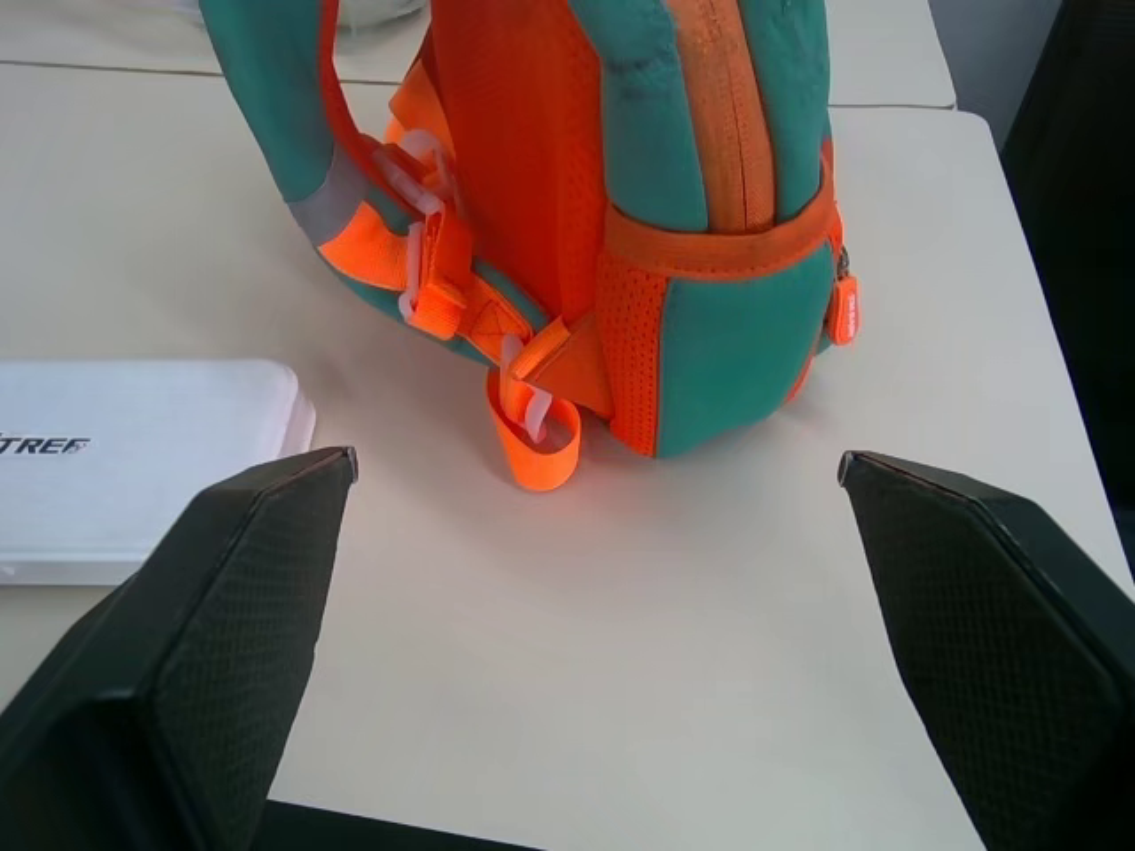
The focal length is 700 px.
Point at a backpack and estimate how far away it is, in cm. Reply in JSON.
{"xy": [690, 211], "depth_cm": 17.0}
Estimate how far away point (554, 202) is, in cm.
19.5
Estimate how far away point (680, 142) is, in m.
0.159
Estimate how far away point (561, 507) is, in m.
0.247
